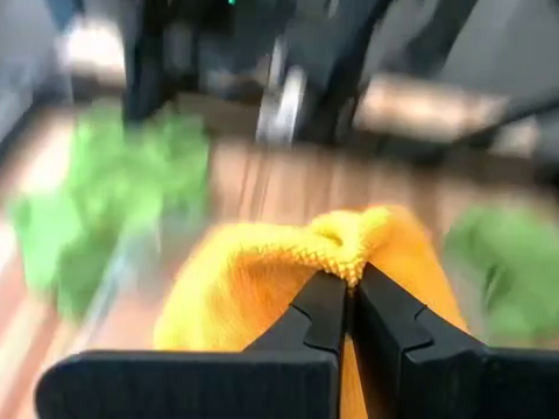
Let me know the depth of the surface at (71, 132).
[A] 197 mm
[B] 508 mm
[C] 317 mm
B
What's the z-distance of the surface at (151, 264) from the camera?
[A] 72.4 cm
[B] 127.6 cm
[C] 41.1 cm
C
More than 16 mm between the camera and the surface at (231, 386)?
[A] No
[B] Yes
B
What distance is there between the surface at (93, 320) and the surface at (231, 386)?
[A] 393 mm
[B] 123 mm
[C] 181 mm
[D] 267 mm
A
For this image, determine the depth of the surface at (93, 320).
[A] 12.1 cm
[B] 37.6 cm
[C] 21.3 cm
B
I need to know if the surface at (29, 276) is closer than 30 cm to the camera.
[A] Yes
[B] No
B
